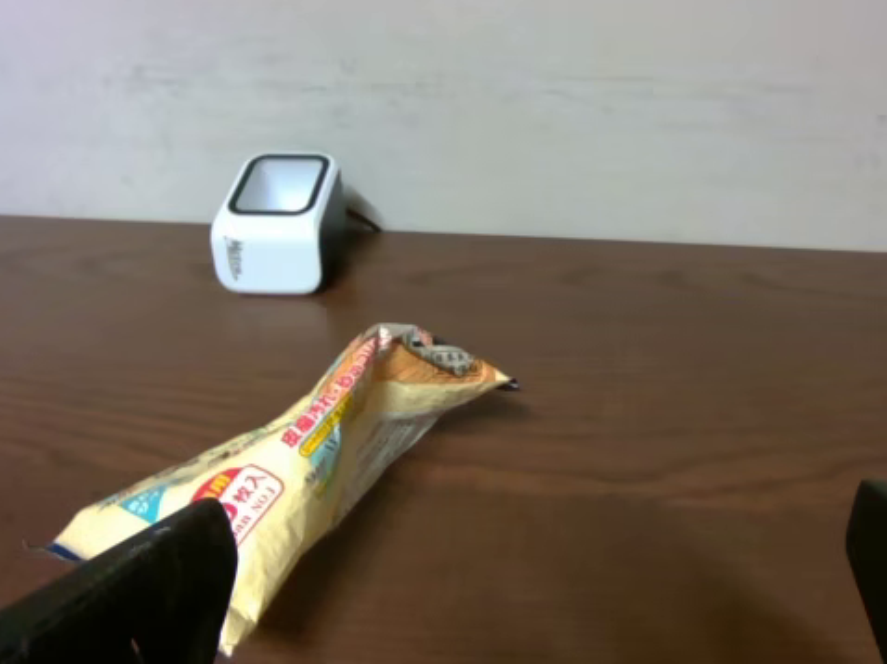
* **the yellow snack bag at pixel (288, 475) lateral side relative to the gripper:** left
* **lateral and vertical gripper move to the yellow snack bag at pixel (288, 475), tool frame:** left 9.4 cm, then down 7.9 cm
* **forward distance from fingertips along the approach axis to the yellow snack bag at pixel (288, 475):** 11.6 cm
